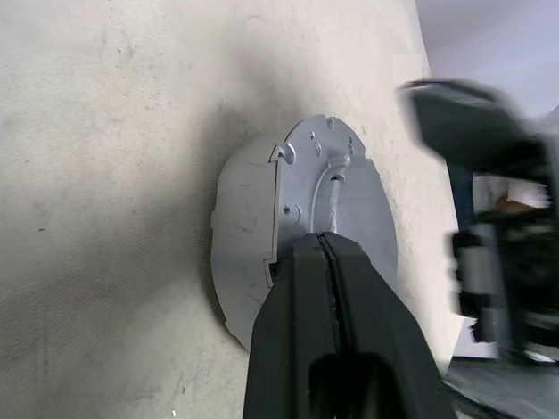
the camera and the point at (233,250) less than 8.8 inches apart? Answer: Yes.
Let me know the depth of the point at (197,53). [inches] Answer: Approx. 5.5 inches.
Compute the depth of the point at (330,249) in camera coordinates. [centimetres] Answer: Approx. 8.3 centimetres.
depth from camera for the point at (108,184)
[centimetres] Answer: Approx. 10.2 centimetres.
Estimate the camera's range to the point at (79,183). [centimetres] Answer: Approx. 9.5 centimetres.
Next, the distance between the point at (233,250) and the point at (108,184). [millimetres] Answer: Approx. 41 millimetres.
